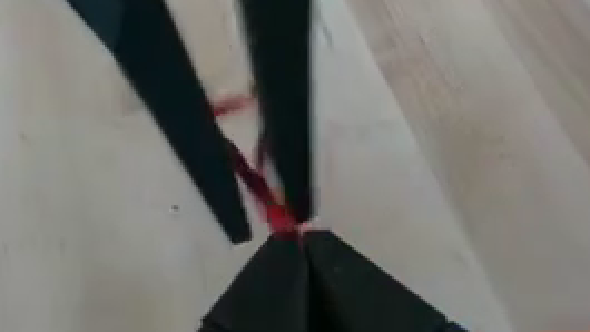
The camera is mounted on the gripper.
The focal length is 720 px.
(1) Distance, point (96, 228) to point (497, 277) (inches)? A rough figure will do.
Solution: 5 inches
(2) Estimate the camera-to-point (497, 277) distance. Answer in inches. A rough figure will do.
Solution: 8 inches
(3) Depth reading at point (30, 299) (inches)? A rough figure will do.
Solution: 9 inches
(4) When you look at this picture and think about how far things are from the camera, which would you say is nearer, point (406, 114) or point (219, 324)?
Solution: Point (219, 324)
